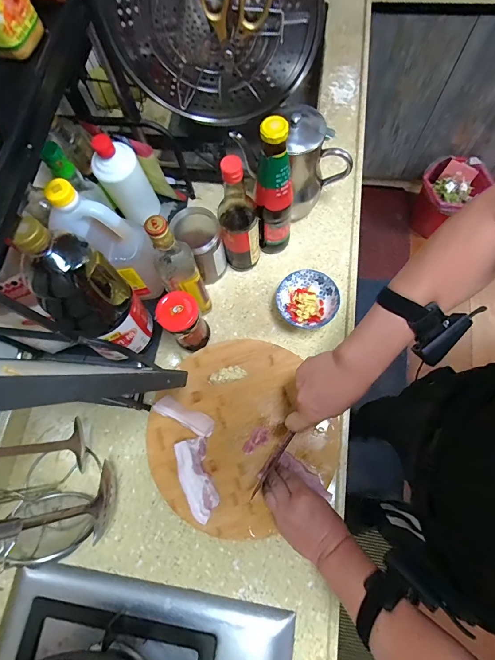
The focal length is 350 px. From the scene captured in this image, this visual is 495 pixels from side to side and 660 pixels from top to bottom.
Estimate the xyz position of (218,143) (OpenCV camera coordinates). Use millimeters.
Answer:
(-57, -364, 688)

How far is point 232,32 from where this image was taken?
50.2 cm

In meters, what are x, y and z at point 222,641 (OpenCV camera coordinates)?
(-0.037, 0.460, 0.500)

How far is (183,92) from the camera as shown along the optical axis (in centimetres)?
59.3

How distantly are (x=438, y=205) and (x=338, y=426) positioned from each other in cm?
124.2

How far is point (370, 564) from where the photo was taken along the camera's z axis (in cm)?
40.9

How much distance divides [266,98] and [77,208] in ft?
1.24

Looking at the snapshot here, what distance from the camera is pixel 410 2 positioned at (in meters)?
1.01

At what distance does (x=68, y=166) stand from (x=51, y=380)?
15.35 inches

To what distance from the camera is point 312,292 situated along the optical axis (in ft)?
2.15

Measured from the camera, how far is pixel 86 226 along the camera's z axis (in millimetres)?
488

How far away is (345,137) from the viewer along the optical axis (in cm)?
79.7

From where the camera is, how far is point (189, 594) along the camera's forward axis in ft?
1.74

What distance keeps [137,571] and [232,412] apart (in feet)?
0.95

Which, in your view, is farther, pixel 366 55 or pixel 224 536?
pixel 366 55

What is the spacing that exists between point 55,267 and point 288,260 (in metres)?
0.43

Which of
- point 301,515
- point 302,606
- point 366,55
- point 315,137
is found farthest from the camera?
point 366,55

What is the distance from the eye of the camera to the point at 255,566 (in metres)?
0.53

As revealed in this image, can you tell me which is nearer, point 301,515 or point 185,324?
point 301,515

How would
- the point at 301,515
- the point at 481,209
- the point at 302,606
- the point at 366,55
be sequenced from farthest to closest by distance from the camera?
the point at 366,55 > the point at 302,606 > the point at 301,515 > the point at 481,209

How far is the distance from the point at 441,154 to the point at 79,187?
62.52 inches

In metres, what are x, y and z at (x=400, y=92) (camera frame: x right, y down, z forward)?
(0.551, -0.851, 1.269)

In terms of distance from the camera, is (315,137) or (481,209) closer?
(481,209)
